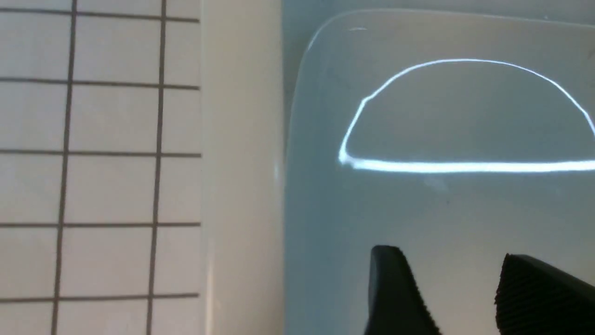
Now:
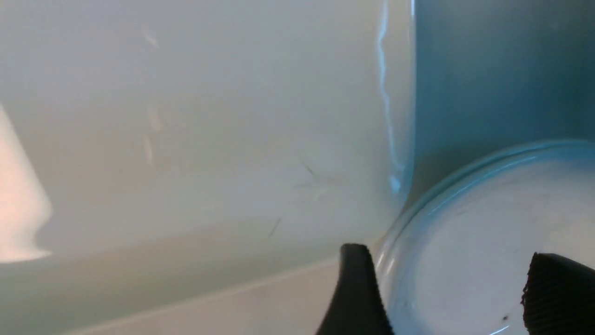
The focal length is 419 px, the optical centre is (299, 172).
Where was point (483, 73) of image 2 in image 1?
out of view
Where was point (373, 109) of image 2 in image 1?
out of view
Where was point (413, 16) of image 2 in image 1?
out of view
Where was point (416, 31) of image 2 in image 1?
out of view
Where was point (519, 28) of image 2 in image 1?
out of view
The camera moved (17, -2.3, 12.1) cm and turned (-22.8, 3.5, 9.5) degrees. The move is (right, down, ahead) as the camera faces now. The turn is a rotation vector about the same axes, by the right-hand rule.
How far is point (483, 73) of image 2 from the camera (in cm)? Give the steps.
Same point in image 1: out of view, so can't triangulate
Estimated depth ~ 17.2 cm
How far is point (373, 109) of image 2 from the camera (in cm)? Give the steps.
Same point in image 1: out of view, so can't triangulate
Estimated depth ~ 16.6 cm
